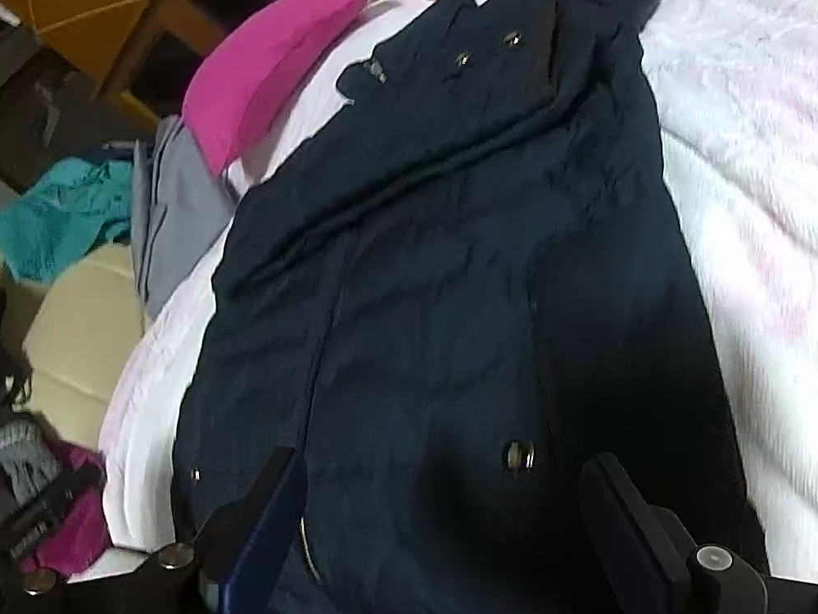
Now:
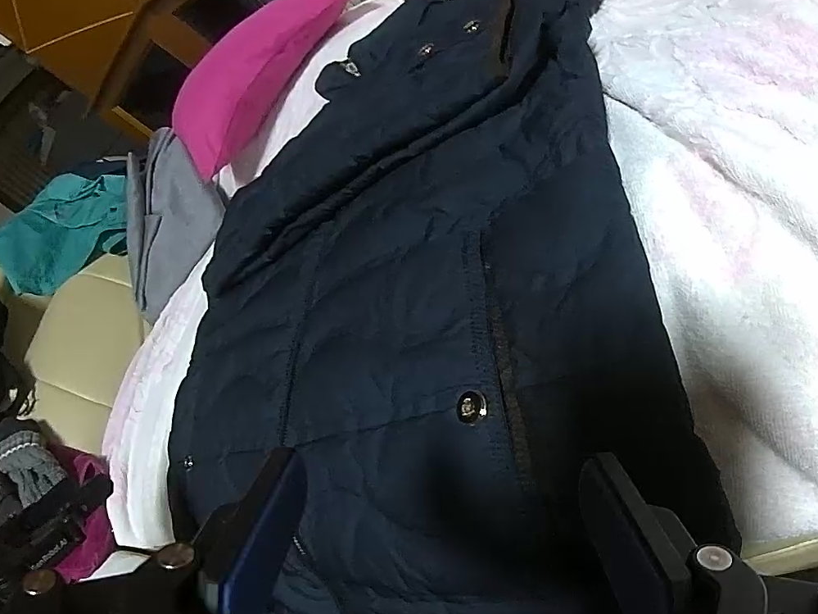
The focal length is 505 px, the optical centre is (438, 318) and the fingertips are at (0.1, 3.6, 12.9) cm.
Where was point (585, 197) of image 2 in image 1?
[644, 244]
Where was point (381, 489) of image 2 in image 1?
[410, 529]
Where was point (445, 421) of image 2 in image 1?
[482, 462]
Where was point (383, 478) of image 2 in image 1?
[411, 517]
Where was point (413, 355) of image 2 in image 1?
[450, 393]
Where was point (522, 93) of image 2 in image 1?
[569, 116]
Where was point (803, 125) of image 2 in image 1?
out of view
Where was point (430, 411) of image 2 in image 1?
[469, 454]
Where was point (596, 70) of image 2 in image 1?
[653, 102]
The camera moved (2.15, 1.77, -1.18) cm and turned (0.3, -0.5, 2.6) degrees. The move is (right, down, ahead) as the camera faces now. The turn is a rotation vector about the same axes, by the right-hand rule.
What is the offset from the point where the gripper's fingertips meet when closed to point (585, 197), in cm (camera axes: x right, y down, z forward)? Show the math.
In image 1: (644, 244)
Lens distortion: too large to triangulate
Depth by eye ≈ 20.9 cm
Right of the camera ≈ 6.4 cm
Down from the camera ≈ -5.3 cm
From the fingertips = (right, down, depth) - fingertips = (6.4, -5.3, 20.9) - (0.1, 3.6, 12.9) = (6.3, -8.9, 8.0) cm
Would closing now pinch that exact spot? no
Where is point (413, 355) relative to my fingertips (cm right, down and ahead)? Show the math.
In image 1: (450, 393)
Lens distortion: small
Corrected for the turn = (450, 393) rotated by (-0.3, 0.5, -2.6) degrees = (458, 395)
Shift in x = 458 - 413 = 45 px
Pixels from centre = 458 - 438 = 20 px
Depth = (focal length × move right - pixels from centre × move ahead) / shift = (505 × 2.15 - 20 × (-1.18)) / 45 = (1085.75 - (-23.6)) / 45 = 1109.35 / 45 = 24.7 cm
Right of the camera = (x - centre x) × depth / focal length = (413 - 438) × 24.7 / 505 = -1.2 cm
Down from the camera = (y - centre y) × depth / focal length = (355 - 318) × 24.7 / 505 = 1.8 cm
From the fingertips = (right, down, depth) - fingertips = (-1.2, 1.8, 24.7) - (0.1, 3.6, 12.9) = (-1.3, -1.8, 11.8) cm
Would closing now pinch that exact spot? no
